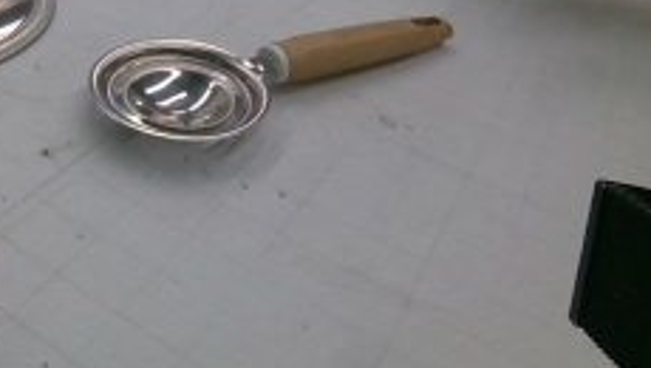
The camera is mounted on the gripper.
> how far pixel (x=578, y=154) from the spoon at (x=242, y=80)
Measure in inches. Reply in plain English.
About 6.1 inches apart.
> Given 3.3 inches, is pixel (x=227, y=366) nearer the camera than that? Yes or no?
no
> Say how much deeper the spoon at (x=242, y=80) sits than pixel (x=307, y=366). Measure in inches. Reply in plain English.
I'd say 3.5 inches.
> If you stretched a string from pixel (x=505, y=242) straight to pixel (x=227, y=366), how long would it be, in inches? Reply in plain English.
Around 4.7 inches, point to point.
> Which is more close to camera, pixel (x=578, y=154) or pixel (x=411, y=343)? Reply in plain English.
Pixel (x=411, y=343) is closer to the camera.
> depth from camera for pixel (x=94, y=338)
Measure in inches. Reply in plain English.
It's 6.5 inches away.
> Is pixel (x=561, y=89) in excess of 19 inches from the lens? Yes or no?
no
